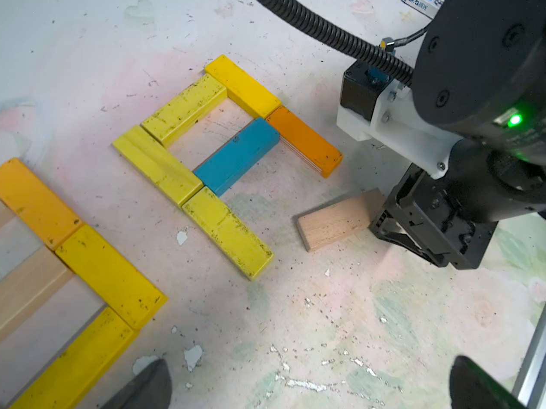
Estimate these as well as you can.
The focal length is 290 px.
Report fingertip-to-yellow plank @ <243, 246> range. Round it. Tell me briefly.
It measures 17 cm.
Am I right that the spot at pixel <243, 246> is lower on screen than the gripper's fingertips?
No.
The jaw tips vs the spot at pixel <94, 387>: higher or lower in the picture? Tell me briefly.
In the picture, the jaw tips appear higher than the spot at pixel <94, 387>.
